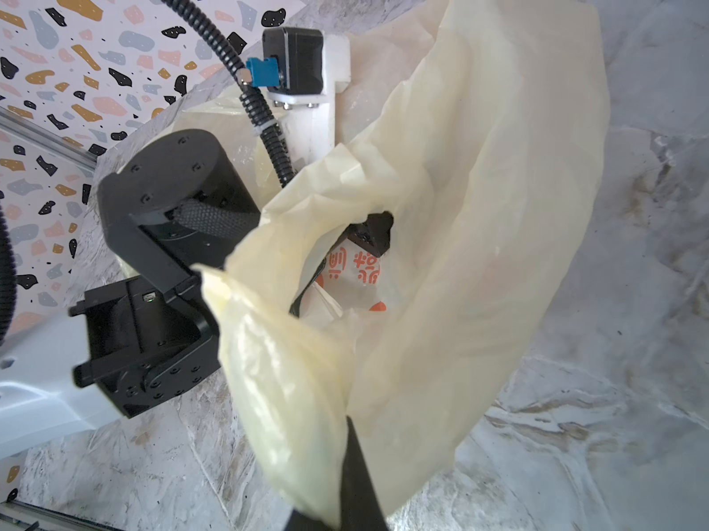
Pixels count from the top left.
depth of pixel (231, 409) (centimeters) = 34.1
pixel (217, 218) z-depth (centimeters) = 13.7
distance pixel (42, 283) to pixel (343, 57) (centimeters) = 86.5
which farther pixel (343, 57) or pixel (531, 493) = pixel (531, 493)
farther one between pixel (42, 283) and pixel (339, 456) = pixel (42, 283)
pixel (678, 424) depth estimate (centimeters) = 19.3
